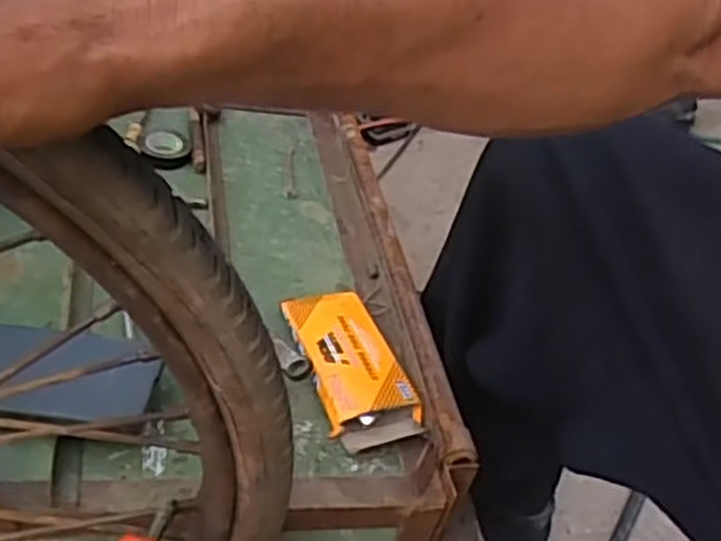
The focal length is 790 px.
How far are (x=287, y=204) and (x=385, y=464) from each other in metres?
0.34

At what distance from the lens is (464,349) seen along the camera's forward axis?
0.67 metres

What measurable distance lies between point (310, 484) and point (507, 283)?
21.0cm

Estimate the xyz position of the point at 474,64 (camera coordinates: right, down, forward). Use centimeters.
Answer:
(4.3, -7.9, 30.4)

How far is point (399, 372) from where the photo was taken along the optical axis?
66.4 centimetres

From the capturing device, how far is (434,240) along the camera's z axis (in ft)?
4.18

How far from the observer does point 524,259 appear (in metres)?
0.58

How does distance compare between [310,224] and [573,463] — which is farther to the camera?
[310,224]

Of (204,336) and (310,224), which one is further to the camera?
(310,224)

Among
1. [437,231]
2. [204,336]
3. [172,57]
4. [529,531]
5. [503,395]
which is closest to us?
[172,57]

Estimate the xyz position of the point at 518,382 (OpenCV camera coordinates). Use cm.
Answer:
(12.5, 8.9, 63.2)

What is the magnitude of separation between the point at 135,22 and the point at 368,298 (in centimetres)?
54.8

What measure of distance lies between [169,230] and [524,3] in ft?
0.52

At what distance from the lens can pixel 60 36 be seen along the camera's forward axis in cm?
21.7

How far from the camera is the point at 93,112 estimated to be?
9.29 inches

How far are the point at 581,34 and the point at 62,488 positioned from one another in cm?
43.5

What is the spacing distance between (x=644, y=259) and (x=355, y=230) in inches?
15.28

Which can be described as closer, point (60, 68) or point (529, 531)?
point (60, 68)

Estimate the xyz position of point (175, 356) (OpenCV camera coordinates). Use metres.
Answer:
(-0.076, 0.035, 0.326)

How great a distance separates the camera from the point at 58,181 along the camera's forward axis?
0.863ft

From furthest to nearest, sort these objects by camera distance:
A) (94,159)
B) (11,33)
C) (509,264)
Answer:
(509,264) > (94,159) > (11,33)

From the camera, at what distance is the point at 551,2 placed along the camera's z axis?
0.30m

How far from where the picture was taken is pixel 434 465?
605 mm
